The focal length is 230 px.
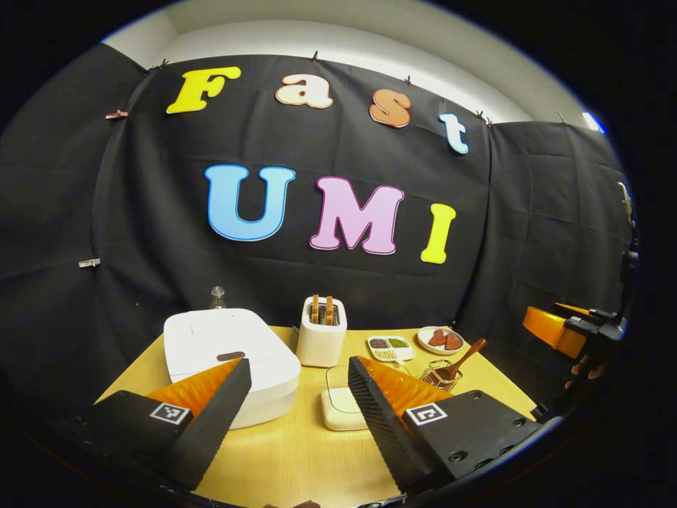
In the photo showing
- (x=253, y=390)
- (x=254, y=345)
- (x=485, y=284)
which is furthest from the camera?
(x=485, y=284)

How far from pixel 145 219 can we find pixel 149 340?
597mm

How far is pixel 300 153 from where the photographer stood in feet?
2.431

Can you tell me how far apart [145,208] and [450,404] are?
956 millimetres

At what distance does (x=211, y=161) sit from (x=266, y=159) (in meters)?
0.206

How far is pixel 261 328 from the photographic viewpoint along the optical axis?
464 mm

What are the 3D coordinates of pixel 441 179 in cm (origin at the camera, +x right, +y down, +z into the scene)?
(47.0, -36.6, 87.6)

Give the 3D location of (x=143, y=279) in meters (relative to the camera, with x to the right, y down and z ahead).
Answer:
(-0.742, 0.108, 0.624)

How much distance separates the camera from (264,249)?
2.506ft

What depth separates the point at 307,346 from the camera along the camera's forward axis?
0.552 metres

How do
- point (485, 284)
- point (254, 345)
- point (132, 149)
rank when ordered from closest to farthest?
point (254, 345) → point (132, 149) → point (485, 284)

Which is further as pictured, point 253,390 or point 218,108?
point 218,108

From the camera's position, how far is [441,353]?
26.02 inches

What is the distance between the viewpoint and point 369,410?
93 millimetres

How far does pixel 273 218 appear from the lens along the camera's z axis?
758 mm

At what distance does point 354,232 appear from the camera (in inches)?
32.54

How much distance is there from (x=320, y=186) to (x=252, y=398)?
2.433ft

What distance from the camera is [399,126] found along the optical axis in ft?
2.648

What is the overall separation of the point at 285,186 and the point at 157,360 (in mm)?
766

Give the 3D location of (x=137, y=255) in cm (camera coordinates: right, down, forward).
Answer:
(-76.5, 0.2, 61.1)

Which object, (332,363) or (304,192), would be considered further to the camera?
(304,192)

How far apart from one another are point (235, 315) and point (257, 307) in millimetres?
289

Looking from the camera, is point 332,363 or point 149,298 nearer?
point 332,363
